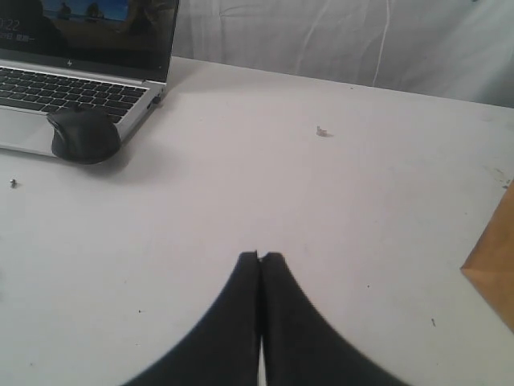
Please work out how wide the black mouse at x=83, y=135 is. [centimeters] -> 6.9 cm
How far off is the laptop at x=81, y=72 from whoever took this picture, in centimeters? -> 60.4 cm
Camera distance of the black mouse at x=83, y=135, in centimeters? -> 42.1 cm
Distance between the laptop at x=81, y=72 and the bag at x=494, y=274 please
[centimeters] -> 58.7 cm
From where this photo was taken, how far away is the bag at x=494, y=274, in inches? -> 13.4 in
